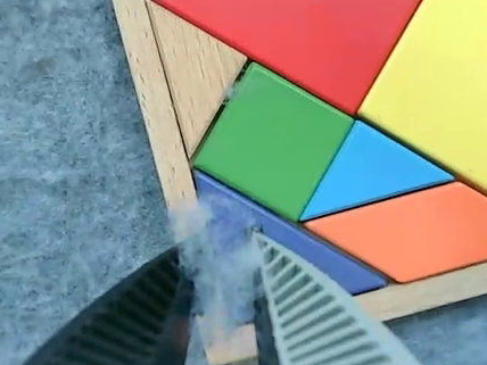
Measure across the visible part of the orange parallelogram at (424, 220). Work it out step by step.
True size ≈ 2.5 cm
Opposite edges: (417, 192), (439, 274)
Size in the image = √((439 − 417)² + (274 − 192)²) = 85 px
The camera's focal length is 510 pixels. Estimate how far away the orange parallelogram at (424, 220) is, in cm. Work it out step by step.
Depth = focal length × true size ÷ size in the image = 510 × 2.5 ÷ 85 = 15.0 cm
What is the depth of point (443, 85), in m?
0.15
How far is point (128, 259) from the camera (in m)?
0.16
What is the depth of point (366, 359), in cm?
8.6
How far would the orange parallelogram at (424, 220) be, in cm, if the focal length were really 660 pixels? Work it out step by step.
Depth = focal length × true size ÷ size in the image = 660 × 2.5 ÷ 85 = 19.4 cm
